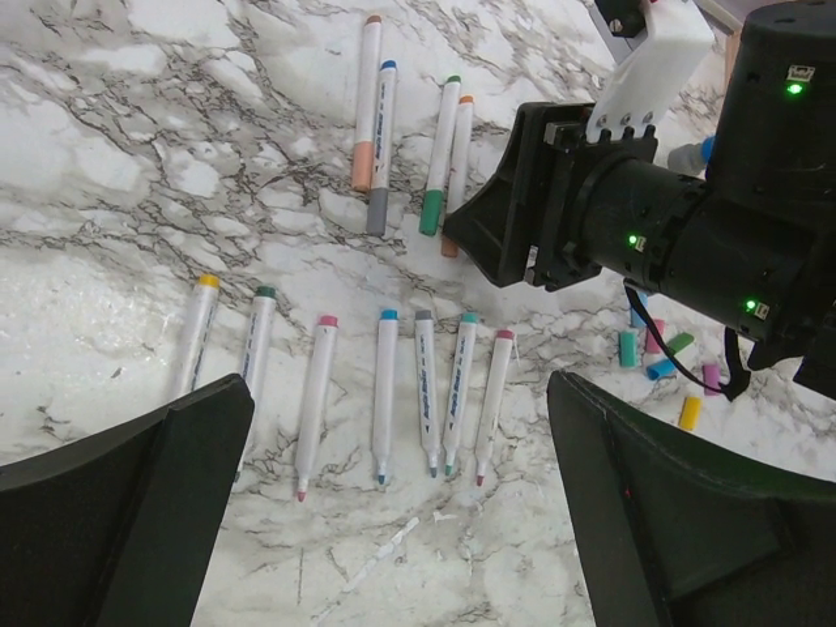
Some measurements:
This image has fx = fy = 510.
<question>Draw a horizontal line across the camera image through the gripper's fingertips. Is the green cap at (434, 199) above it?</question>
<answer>yes</answer>
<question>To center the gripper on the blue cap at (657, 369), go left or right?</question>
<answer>right</answer>
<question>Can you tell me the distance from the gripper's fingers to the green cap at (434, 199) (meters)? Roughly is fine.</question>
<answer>approximately 0.23 m</answer>
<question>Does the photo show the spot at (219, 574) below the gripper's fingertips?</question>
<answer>yes</answer>
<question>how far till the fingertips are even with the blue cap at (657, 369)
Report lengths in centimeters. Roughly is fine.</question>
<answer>approximately 18 cm</answer>
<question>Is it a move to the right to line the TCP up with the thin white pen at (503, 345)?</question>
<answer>yes</answer>
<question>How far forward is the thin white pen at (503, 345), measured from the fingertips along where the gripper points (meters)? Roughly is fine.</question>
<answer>approximately 0.14 m</answer>
